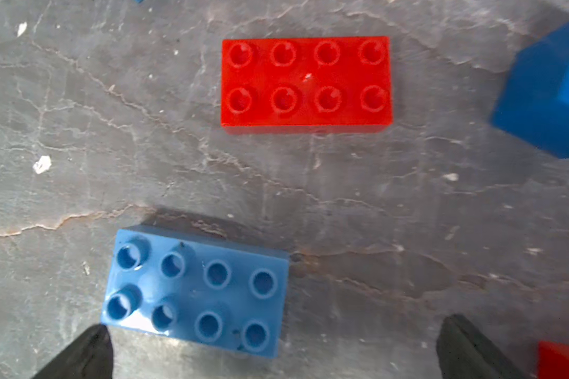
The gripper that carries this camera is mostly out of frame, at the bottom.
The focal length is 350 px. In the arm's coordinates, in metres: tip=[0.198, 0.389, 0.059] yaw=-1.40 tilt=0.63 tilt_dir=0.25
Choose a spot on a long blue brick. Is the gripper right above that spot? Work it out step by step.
Long blue brick: at (196, 291)
Where the gripper would land: (280, 321)
Gap right in the picture ≈ -0.031 m
Gap up in the picture ≈ 0.009 m
Picture right, in the arm's axes = (cos(yaw), sin(yaw)) = (cos(-1.40), sin(-1.40)) = (0.170, -0.985)
Picture up, in the arm's axes = (-sin(yaw), cos(yaw)) = (0.985, 0.170)
Move = gap right × picture right + gap up × picture up = -0.031 × (0.170, -0.985) + 0.009 × (0.985, 0.170) = (0.004, 0.032) m
Goal = tip + move = (0.198, 0.389) + (0.004, 0.032) = (0.202, 0.421) m
Distance to move = √(0.004² + 0.032²) = 0.032 m
Lined up (within 0.02 m)? 0.032 ≥ 0.02, so no
